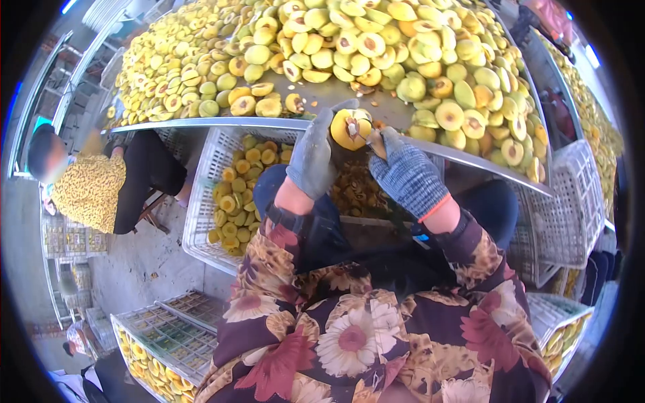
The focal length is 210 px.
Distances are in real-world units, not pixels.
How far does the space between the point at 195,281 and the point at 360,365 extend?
1.050 metres

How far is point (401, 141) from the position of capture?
253 millimetres

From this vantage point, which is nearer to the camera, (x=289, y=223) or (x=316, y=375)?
(x=316, y=375)

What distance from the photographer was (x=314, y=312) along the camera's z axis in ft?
0.875

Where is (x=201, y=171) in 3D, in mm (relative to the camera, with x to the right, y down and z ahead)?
(-404, -111, 646)

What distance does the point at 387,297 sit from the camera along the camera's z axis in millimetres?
233

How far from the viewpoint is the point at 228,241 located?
0.723 metres

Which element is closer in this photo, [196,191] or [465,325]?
[465,325]

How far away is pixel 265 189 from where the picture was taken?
15.31 inches

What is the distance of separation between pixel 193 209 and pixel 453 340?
2.539ft

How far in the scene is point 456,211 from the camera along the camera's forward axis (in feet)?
0.765

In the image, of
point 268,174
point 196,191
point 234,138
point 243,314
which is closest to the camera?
point 243,314

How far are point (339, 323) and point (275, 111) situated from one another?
16.95 inches

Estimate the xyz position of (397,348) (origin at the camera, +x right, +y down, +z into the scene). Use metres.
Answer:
(0.084, 0.149, 0.161)

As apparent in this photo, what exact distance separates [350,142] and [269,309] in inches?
10.61

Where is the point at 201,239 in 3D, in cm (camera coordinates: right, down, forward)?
(-44.4, 14.0, 70.8)

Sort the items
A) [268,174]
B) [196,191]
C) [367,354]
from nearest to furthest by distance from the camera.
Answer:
[367,354] < [268,174] < [196,191]

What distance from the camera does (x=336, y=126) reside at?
0.285 meters

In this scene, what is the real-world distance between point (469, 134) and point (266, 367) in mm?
520

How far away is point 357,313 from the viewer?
0.222 metres

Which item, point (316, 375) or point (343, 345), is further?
point (343, 345)

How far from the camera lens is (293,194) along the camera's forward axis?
28.7 centimetres

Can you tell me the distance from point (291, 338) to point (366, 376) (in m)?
0.100
